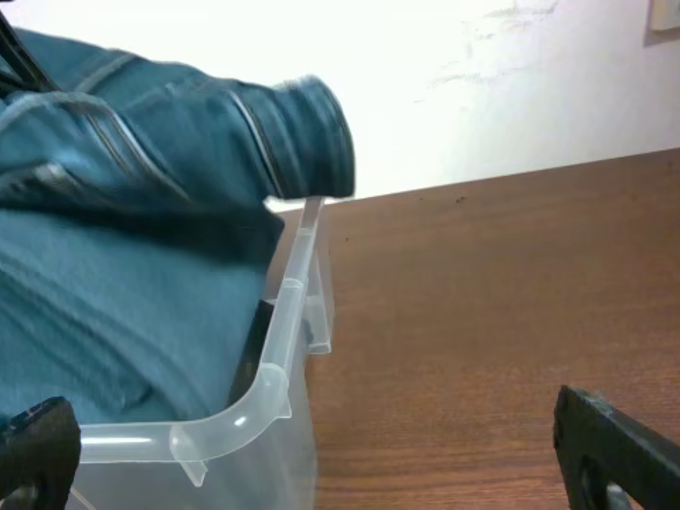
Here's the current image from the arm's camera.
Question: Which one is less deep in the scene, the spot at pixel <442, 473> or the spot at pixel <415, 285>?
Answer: The spot at pixel <442, 473>.

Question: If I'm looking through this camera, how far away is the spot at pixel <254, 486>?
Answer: Approx. 192 mm.

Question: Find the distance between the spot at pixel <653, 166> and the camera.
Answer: Approx. 577 mm.

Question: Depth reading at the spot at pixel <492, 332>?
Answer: Approx. 370 mm.

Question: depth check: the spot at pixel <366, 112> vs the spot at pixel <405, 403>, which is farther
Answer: The spot at pixel <366, 112>.

